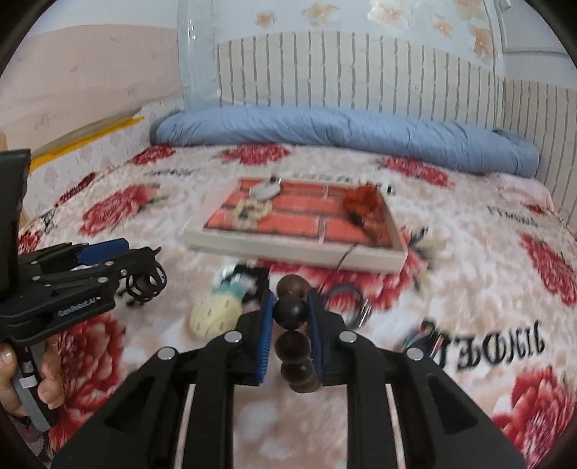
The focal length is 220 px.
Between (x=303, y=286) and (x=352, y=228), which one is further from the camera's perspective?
(x=352, y=228)

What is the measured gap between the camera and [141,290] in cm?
16.4

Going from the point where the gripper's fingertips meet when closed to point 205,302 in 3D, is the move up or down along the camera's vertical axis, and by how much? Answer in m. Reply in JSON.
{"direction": "down", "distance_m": 0.031}

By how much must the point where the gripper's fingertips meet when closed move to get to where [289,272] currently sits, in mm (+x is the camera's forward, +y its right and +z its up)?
(170, 0, -12)

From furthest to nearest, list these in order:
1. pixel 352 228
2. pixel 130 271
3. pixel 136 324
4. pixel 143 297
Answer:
pixel 352 228 → pixel 136 324 → pixel 143 297 → pixel 130 271

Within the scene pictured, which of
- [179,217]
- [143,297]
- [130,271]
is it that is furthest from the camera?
[179,217]

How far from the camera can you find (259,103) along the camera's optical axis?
115.9 cm

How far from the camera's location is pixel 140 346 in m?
0.190

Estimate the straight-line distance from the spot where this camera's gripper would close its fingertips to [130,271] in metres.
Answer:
0.123

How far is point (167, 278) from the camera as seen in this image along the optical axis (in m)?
0.281

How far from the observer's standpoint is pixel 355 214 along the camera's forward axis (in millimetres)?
382

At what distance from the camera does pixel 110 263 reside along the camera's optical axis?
4.67 inches

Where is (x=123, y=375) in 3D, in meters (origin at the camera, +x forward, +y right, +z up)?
(0.154, -0.180, -0.151)

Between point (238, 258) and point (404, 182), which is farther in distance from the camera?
point (404, 182)

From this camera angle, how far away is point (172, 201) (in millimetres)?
469

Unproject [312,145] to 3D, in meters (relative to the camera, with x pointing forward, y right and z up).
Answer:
(0.839, 0.092, 0.368)

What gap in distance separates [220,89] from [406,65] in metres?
1.126

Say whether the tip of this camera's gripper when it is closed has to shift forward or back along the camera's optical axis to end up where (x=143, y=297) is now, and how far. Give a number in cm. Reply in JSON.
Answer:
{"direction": "forward", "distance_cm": 4.4}

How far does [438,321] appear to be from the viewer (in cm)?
21.9

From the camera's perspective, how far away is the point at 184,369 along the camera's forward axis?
6.0 cm

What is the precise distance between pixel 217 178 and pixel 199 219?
0.249m

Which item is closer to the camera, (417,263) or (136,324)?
(136,324)

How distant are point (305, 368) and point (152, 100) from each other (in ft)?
4.475

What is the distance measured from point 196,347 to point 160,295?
10.1 cm

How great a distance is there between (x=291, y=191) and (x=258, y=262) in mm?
228

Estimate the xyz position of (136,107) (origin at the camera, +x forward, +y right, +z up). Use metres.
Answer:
(0.793, -0.785, 0.664)

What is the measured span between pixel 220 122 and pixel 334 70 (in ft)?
2.276
